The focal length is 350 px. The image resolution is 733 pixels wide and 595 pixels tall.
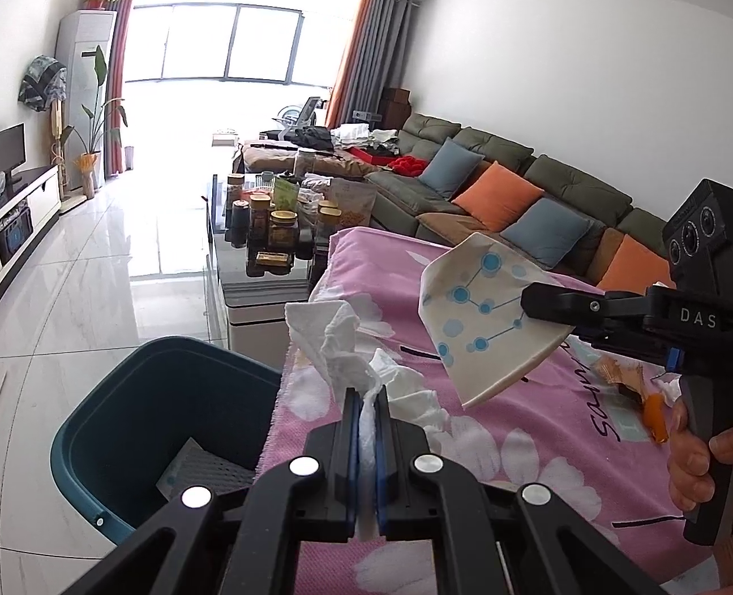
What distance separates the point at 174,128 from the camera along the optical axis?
145.76 inches

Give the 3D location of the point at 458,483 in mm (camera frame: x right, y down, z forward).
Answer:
(22, 44, 72)

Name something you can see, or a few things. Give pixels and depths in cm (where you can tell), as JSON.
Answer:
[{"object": "pink flowered tablecloth", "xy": [500, 453], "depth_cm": 21.0}, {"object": "crumpled white tissue", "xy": [342, 348], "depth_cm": 13.7}, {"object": "teal trash bin", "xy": [132, 396], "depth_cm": 25.2}, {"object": "sofa", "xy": [500, 193], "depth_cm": 190.2}, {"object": "cluttered glass coffee table", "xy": [258, 293]}, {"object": "cup", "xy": [483, 317], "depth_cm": 18.5}]

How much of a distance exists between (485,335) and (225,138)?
4.71 m

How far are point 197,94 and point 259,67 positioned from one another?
0.91 meters

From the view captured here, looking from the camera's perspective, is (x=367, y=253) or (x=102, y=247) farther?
(x=102, y=247)

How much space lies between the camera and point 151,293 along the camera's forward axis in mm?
1415

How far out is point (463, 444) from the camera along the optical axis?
212mm

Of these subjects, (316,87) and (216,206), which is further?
(316,87)

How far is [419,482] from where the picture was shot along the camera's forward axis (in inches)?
3.00

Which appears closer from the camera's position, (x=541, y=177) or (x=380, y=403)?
(x=380, y=403)

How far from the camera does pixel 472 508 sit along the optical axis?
6.2 centimetres

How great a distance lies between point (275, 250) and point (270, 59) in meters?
4.27

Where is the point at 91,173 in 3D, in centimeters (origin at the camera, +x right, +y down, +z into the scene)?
(-236.5, -109.8, 217.0)

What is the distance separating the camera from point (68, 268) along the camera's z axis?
4.561 ft

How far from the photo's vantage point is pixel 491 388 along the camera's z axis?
6.78 inches

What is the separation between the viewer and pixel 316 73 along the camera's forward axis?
162.32 inches

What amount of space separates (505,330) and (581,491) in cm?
14.6
